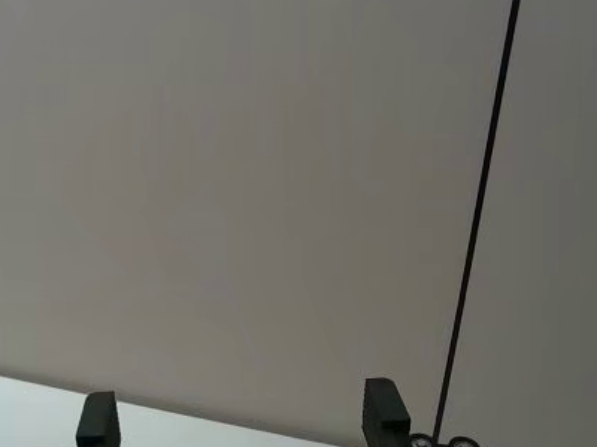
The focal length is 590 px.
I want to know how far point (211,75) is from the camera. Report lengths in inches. Around 15 inches.
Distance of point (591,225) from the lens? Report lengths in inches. About 14 inches from the camera.
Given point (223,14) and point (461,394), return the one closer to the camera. The closer one is point (223,14).
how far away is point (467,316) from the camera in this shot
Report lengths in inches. Depth: 16 inches.
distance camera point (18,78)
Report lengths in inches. 16 inches from the camera.
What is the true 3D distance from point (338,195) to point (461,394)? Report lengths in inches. 7 inches
